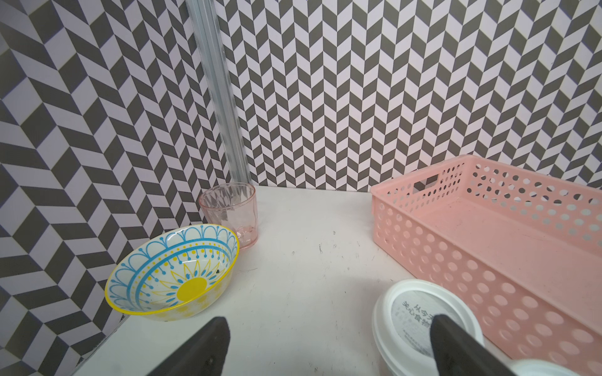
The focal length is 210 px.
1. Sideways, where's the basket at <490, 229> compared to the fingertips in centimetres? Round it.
28 centimetres to the right
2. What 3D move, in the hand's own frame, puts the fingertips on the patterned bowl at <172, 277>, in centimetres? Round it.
17 centimetres to the left, 10 centimetres down, 12 centimetres forward
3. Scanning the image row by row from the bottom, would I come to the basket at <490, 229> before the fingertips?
nope
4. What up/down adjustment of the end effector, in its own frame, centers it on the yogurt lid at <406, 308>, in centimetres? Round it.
5 centimetres down
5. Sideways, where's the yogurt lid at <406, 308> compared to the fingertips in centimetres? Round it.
7 centimetres to the right
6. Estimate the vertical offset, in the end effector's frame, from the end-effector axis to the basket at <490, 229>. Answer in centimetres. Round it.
11 centimetres down
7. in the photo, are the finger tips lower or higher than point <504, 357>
higher
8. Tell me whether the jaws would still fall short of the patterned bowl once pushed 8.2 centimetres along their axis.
yep
